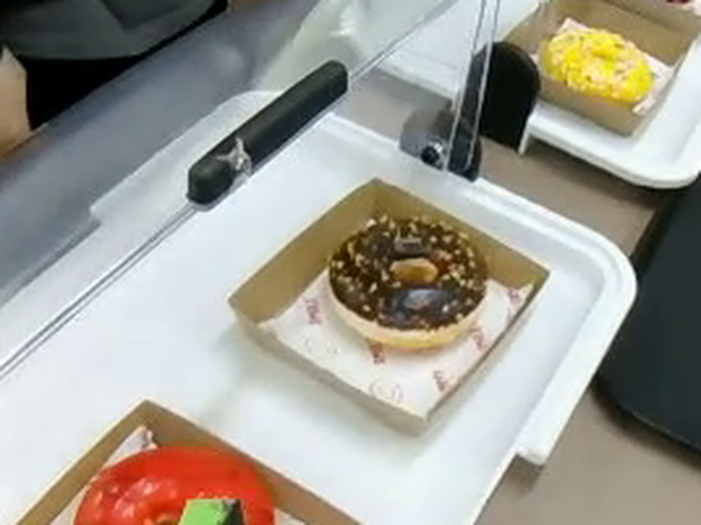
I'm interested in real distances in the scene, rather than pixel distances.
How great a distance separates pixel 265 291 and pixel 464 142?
0.528 feet

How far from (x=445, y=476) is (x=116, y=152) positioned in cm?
23.6

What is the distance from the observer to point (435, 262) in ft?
1.81

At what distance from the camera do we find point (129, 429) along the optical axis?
0.46 meters

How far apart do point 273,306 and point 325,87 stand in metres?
0.20

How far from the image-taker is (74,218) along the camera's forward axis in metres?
0.34

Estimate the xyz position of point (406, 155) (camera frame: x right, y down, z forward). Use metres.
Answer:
(0.037, -0.072, 0.631)

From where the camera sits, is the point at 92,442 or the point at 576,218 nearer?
the point at 92,442

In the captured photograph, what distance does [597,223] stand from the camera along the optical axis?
25.17 inches

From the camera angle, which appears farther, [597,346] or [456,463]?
[597,346]

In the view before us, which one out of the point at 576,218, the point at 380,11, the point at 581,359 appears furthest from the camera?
the point at 576,218

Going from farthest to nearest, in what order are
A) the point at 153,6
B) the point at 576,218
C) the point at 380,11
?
the point at 153,6
the point at 576,218
the point at 380,11

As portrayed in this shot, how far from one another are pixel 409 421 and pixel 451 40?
226 millimetres

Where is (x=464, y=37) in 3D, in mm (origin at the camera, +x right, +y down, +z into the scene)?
(67, -134, 550)

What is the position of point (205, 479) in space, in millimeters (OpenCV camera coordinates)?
(-69, 102, 435)

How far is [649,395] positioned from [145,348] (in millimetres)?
292

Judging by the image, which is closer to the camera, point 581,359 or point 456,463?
point 456,463

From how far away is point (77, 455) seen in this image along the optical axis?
466 millimetres

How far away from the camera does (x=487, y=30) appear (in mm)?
542

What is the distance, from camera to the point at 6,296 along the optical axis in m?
0.32

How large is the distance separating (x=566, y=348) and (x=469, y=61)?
18.6cm

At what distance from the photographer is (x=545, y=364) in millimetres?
536

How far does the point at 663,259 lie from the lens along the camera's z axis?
623 millimetres
